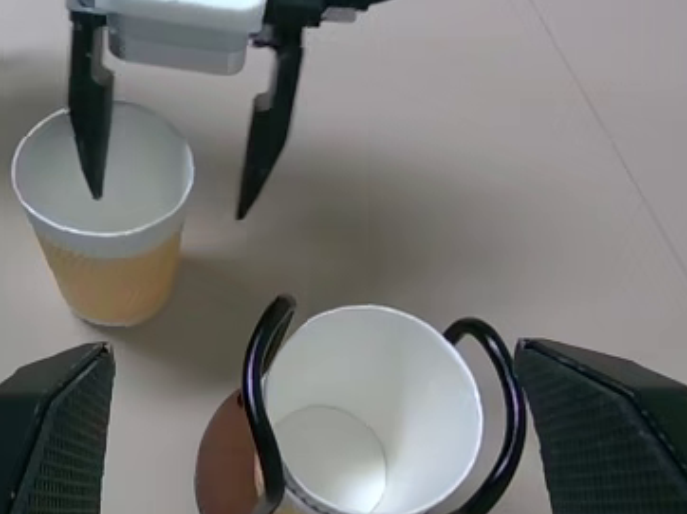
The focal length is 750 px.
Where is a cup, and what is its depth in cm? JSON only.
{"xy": [363, 410], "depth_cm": 31.9}
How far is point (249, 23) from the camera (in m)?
0.209
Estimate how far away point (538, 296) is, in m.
0.391
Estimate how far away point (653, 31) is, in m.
0.484
